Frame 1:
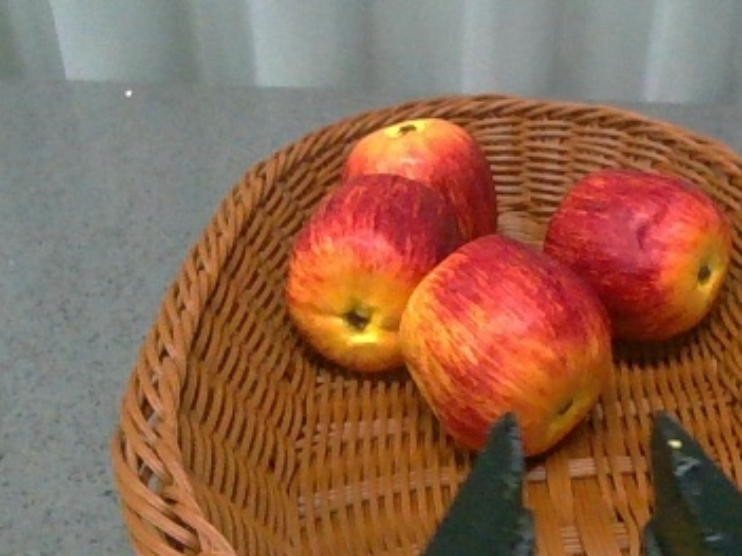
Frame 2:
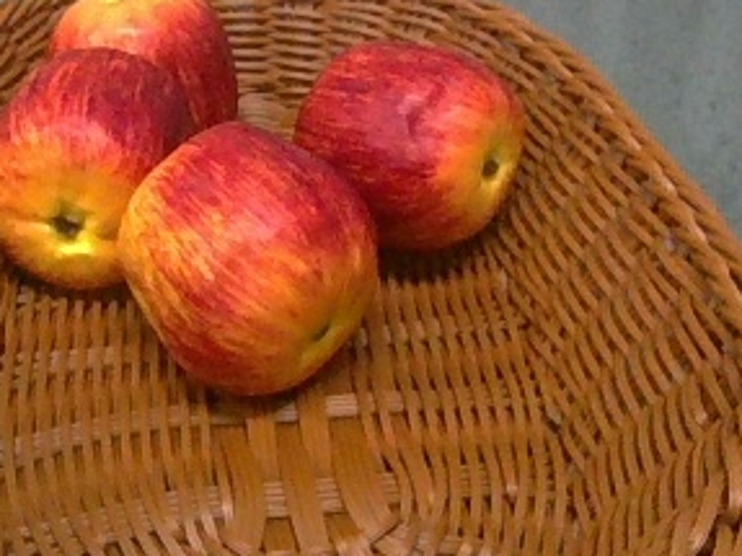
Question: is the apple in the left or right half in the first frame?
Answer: right

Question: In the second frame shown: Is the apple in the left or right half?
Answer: left

